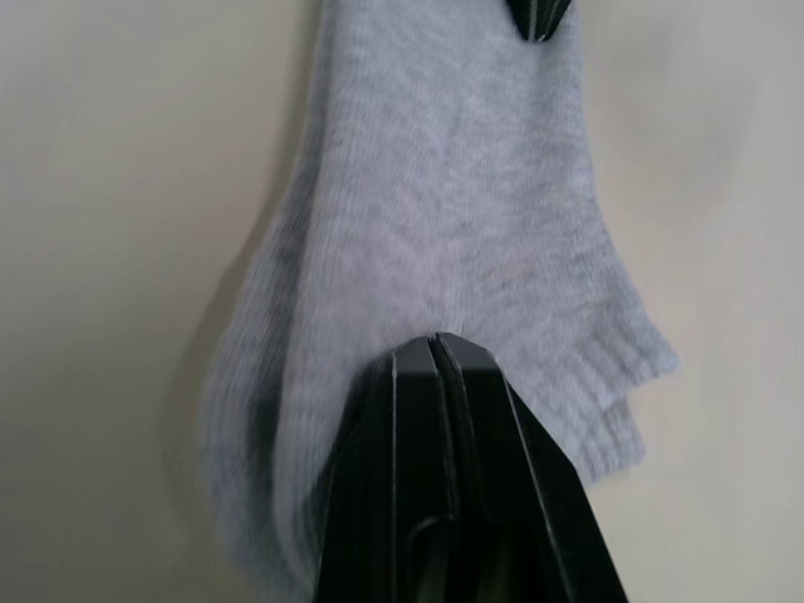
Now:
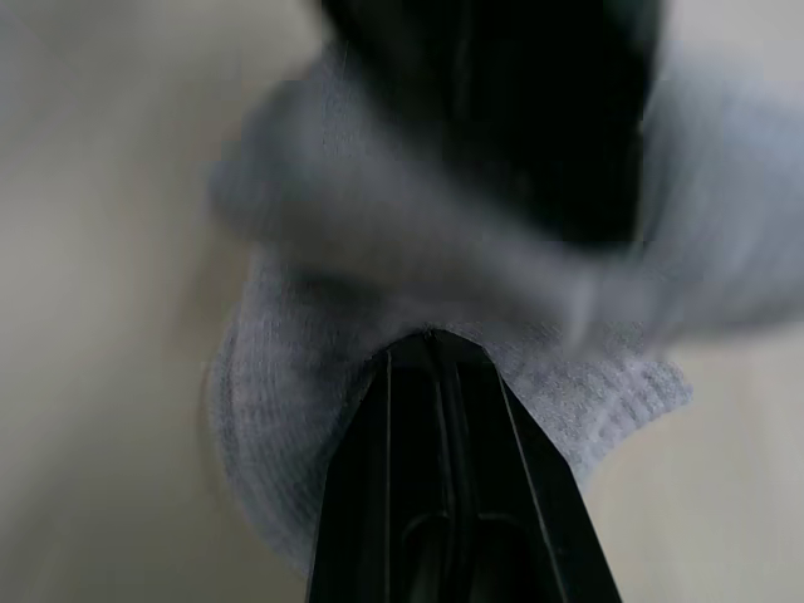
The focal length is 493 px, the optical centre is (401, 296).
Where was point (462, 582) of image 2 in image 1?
on the gripper
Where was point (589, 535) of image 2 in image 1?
on the gripper
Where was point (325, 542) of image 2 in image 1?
on the gripper
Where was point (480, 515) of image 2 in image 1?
on the gripper
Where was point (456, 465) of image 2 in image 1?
on the gripper
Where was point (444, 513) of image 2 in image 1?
on the gripper
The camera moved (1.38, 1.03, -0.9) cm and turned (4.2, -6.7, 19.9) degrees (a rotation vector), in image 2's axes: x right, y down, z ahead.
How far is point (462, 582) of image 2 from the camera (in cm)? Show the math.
Same point in image 1: it moves with the camera, so can't triangulate
Estimated depth ≈ 5.8 cm
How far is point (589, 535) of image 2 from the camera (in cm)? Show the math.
Same point in image 1: it moves with the camera, so can't triangulate
Estimated depth ≈ 5.5 cm
